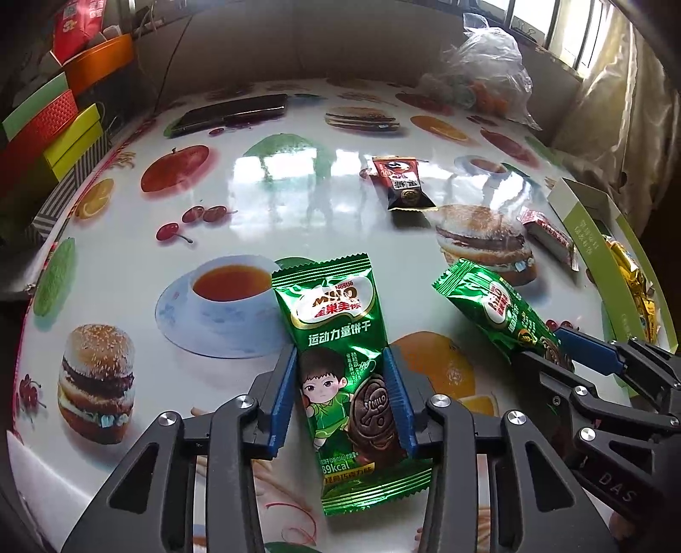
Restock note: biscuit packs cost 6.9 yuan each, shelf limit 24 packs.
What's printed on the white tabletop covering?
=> It has pictures of food and drink, such as burgers, fruit and cups of tea.
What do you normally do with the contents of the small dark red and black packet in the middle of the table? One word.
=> Eat
Along the viewing direction, how far away is the spot at x=264, y=198?
=> 7.4 inches.
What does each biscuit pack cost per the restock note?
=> 6.9 yuan each
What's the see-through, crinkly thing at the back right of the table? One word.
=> Bag
